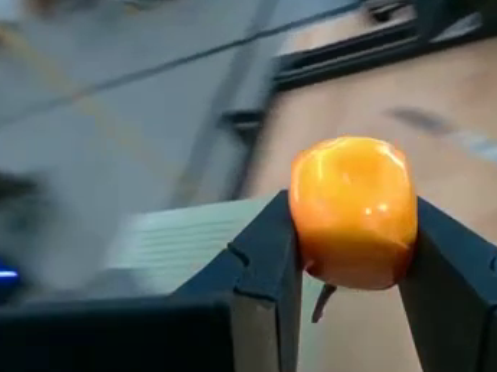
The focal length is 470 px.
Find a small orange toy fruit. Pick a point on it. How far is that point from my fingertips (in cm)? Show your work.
Where the fingertips would meet: at (349, 207), depth ≈ 11.0 cm
Small orange toy fruit: at (352, 191), depth ≈ 8.7 cm
Forward = object depth − fingertip depth = 8.7 − 11.0 = -2.3 cm
Right of the fingertips ≈ -0.2 cm
Down from the fingertips ≈ -0.7 cm
Straight-line distance = √(forward² + right² + down²) = √((-2.3)² + (-0.2)² + (-0.7)²) = 2.4 cm
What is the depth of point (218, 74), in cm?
294.1
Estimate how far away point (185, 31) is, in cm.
372.0
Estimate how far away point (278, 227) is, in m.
0.084
